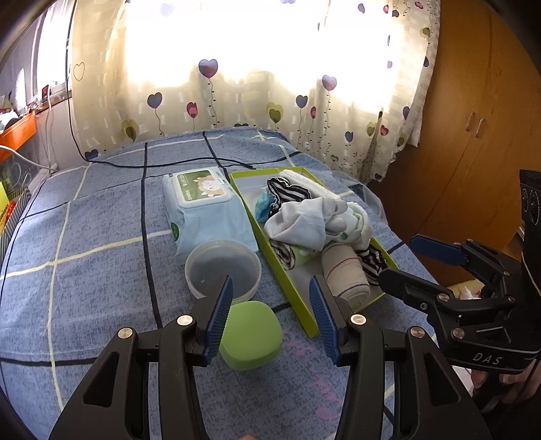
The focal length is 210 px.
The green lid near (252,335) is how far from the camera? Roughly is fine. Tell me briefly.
6 in.
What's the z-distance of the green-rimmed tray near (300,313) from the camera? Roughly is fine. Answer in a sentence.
I'd say 8 in.
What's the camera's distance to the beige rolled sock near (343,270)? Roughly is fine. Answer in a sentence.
The camera is 8 in from the beige rolled sock near (343,270).
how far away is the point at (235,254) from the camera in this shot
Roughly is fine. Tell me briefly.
8 in.
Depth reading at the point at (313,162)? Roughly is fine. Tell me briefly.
19 in from the camera.
